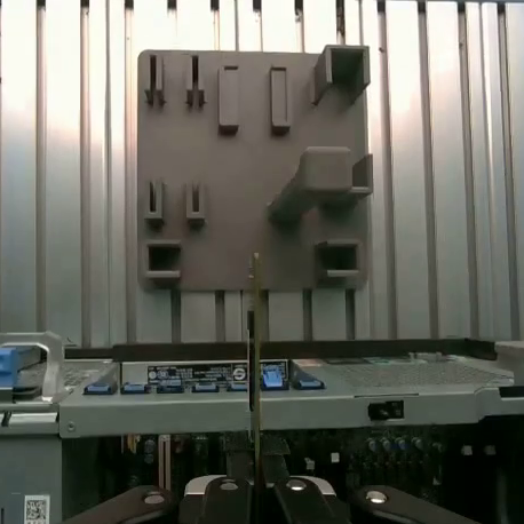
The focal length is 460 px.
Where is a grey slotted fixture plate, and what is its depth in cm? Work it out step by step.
Pixel: (230, 120)
Edge pixels: (137, 170), (370, 167)
Apparent size = √((370 − 137)² + (170 − 167)²) = 233 px
Physical size ≈ 20.2 cm
Distance = focal length × physical size ÷ apparent size = 460 × 20.2 ÷ 233 = 39.9 cm
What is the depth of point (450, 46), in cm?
43.2
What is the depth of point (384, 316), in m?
0.416
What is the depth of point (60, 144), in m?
0.407
